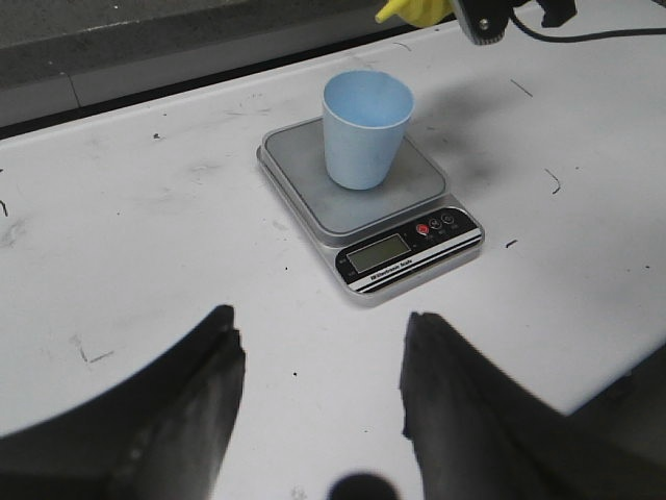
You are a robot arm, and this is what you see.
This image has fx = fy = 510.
**Question:** Would a finger opening of 100 mm be wide enough for the cup located at <368, 104>? Yes or no?
**Answer:** yes

**Question:** Using the wrist camera's axes, express the position of the cup located at <368, 104> relative to the scale located at <389, 236> as left/right, up/down and forward/back distances.
**Answer:** left 18 mm, up 117 mm, forward 4 mm

